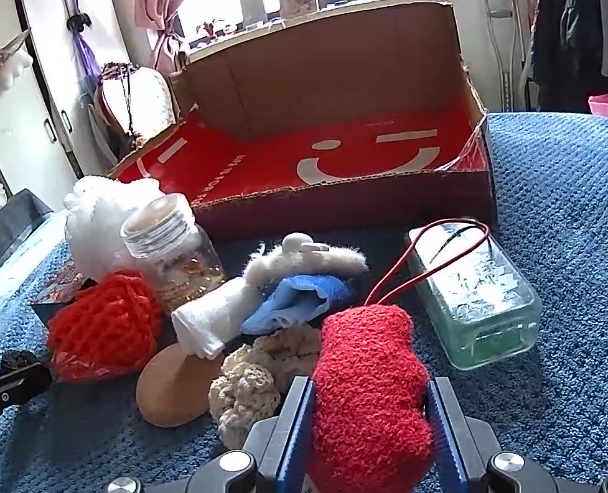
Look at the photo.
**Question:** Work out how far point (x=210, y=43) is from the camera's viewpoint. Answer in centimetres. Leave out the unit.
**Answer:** 190.9

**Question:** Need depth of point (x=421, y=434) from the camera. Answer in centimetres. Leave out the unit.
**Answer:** 9.5

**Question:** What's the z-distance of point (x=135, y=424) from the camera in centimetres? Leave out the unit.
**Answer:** 17.7

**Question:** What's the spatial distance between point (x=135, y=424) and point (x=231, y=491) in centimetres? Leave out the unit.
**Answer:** 14.1

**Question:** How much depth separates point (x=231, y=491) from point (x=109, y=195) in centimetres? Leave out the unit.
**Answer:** 14.6

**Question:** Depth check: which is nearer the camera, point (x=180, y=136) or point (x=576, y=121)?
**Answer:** point (x=576, y=121)

